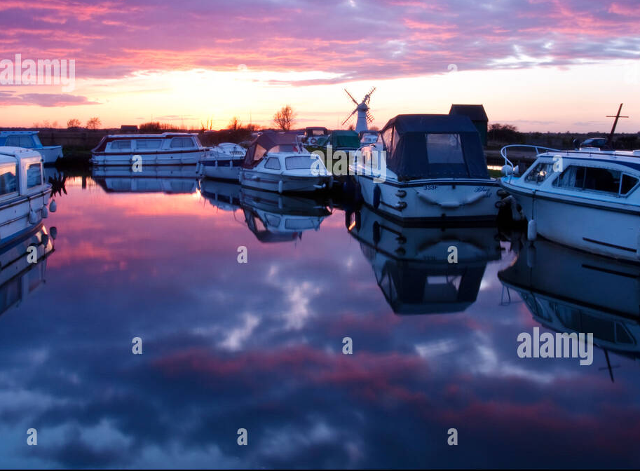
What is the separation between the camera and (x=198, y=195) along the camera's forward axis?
27.7 m

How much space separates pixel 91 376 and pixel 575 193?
1080 centimetres

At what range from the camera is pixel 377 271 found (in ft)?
41.0

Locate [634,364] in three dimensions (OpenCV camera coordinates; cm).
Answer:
(387, 159, 744)

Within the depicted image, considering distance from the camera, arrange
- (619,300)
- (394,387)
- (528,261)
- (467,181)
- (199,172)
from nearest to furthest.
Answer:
(394,387) → (619,300) → (528,261) → (467,181) → (199,172)

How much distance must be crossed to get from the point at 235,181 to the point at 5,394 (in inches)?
1123

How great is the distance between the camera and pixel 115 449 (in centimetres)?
562

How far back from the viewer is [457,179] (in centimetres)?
1653

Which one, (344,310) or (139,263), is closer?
(344,310)

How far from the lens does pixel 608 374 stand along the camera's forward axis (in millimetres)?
7193

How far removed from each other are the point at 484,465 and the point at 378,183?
1443 cm

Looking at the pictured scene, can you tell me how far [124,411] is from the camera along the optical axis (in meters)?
6.37

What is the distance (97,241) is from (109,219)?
164 inches

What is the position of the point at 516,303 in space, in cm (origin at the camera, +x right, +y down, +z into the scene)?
(329, 114, 1017)

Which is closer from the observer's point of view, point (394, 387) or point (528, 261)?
point (394, 387)

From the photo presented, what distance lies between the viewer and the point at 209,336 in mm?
8585

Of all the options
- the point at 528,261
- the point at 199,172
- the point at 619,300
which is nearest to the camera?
the point at 619,300

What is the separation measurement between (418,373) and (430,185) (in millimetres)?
9892

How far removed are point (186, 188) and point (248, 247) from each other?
16889mm

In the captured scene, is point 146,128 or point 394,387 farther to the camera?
point 146,128

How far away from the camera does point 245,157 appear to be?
101 feet

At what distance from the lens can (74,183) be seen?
3441 centimetres

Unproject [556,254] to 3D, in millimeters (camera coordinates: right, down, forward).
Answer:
(5467, 445, 13917)
